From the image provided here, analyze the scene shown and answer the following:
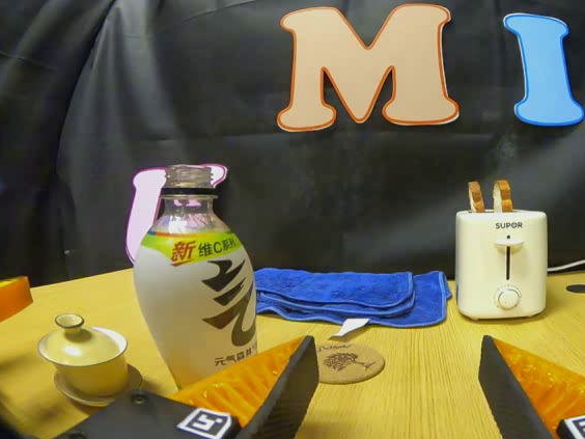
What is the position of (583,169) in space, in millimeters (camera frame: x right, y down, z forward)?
(658, -128, 528)

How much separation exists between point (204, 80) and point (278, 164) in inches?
14.00

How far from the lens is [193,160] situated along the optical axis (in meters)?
0.871

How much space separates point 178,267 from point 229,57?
78.6 cm

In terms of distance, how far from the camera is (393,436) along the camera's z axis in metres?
0.210

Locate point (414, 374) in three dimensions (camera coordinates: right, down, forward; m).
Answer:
(0.117, 0.195, 0.306)

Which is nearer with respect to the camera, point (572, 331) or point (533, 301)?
point (572, 331)

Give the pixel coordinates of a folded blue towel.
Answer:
(349, 293)

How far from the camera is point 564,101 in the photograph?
516 mm

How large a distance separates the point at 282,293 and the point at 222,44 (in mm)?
720

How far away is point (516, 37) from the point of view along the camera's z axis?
1.725 ft

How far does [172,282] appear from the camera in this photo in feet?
0.535

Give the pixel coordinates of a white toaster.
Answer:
[503, 261]

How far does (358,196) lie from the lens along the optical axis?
71.6 cm

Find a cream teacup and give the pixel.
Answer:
(83, 355)

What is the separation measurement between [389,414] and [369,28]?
0.791 meters

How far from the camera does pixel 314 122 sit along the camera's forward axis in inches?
26.83

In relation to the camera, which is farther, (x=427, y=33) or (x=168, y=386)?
(x=427, y=33)

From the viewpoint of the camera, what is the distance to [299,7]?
67.4 centimetres

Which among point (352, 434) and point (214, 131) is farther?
point (214, 131)

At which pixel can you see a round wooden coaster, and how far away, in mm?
[349, 362], 348 mm
